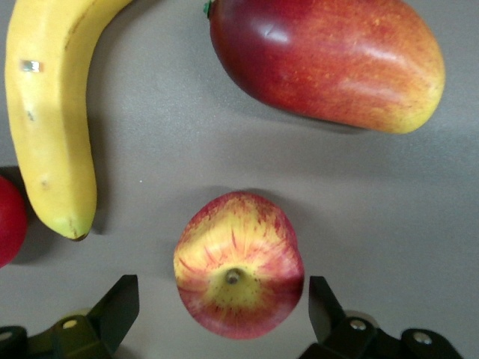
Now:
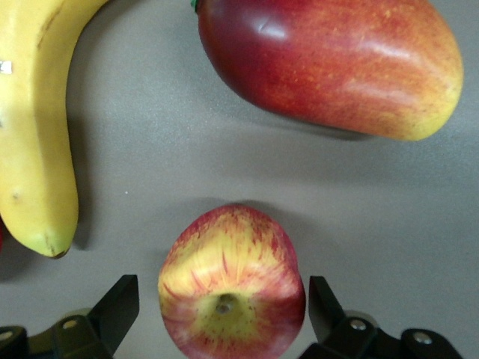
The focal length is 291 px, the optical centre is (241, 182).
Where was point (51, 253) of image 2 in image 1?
[73, 236]
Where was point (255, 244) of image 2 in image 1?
[260, 223]
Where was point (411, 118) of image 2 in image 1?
[398, 113]
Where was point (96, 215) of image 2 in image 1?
[112, 202]
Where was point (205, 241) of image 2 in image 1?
[216, 221]
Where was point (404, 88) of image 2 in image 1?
[392, 87]
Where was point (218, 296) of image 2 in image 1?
[228, 269]
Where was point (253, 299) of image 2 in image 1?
[258, 272]
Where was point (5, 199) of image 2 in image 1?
[35, 185]
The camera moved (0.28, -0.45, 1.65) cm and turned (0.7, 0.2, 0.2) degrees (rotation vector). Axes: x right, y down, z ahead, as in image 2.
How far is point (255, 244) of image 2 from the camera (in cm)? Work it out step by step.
In image 1: (260, 223)
Lens distortion: small
With the camera's turn undone = (260, 223) rotated by (-0.7, -0.2, -0.2) degrees = (259, 227)
Shift in y = 227 - 244 = -17 px
Pixels from centre = 227 - 182 = 45 px
Depth = (focal length · move down - pixels from centre · move ahead) / shift = (291 · (-0.45) - 45 · 1.65) / (-17) = (-130.95 - 74.25) / (-17) = -205.2 / (-17) = 12.1 cm
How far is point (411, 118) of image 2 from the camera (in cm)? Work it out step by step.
In image 1: (398, 113)
Lens distortion: small
With the camera's turn undone = (398, 113) rotated by (-0.7, -0.2, -0.2) degrees = (396, 116)
Shift in x = 396 - 411 = -15 px
Pixels from centre = 396 - 241 = 155 px
Depth = (focal length · move right - pixels from centre · move ahead) / shift = (291 · 0.28 - 155 · 1.65) / (-15) = (81.48 - 255.75) / (-15) = -174.27 / (-15) = 11.6 cm
